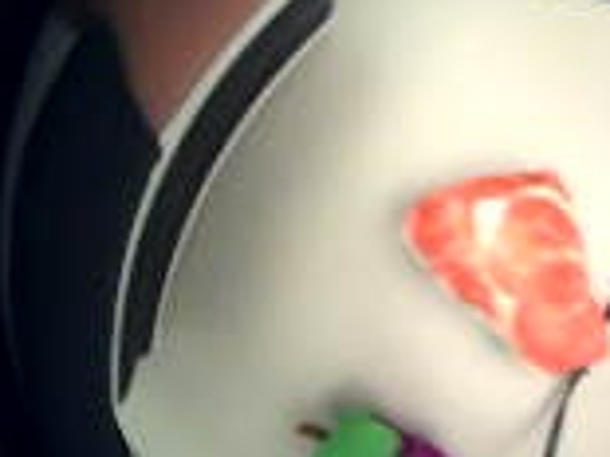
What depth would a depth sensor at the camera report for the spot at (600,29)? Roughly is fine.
18 cm

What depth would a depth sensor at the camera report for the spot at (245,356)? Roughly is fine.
28 cm

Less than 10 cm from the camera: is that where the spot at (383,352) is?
no

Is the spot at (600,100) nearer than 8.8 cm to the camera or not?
no

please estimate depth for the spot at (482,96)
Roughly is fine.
22 cm

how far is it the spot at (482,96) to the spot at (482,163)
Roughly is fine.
6 cm

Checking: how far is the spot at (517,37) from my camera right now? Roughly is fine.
21 cm

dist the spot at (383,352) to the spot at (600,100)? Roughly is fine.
29 cm

